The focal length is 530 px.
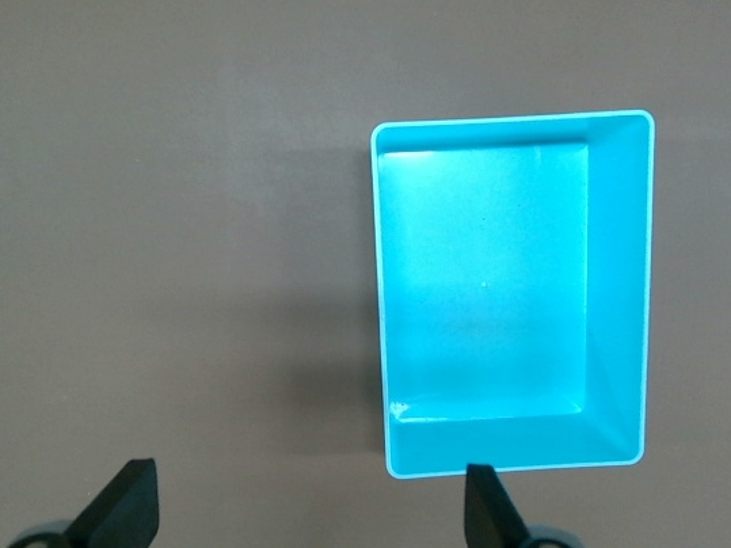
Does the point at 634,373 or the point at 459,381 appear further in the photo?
the point at 459,381

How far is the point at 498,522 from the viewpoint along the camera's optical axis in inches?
4.57

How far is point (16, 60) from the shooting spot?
1.693 feet

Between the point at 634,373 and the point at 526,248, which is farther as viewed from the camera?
the point at 526,248

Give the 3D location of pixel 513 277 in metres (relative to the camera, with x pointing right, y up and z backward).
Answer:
(0.157, -0.004, -0.564)

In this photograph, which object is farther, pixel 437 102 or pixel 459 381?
pixel 459 381

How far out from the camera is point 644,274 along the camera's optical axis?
47.2 cm

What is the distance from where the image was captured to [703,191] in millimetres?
561

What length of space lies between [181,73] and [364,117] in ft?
0.62

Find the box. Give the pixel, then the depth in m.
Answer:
(619, 284), 0.511 m

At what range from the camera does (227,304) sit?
1.823 feet

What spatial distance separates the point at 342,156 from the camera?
54.1 centimetres

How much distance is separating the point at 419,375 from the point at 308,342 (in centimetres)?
12.6

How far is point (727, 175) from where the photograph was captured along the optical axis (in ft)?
1.84

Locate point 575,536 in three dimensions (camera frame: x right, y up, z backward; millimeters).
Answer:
(244, -305, -604)

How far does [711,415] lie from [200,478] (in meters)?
0.58

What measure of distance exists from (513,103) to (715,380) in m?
0.38

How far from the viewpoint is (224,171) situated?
53.8cm
